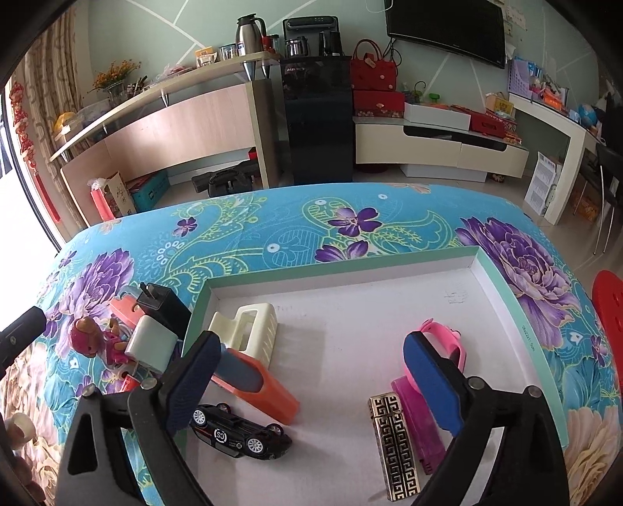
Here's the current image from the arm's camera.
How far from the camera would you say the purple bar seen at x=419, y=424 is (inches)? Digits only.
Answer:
4.9
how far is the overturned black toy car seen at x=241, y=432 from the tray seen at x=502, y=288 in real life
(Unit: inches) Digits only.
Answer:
9.9
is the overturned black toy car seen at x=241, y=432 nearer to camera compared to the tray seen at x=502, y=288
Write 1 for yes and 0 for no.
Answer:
1
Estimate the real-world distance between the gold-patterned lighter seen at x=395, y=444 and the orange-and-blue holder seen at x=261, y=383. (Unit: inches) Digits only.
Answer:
3.7
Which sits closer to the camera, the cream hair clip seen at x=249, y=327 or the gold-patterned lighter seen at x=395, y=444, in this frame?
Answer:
gold-patterned lighter
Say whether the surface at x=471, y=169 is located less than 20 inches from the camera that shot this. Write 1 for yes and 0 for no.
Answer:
0
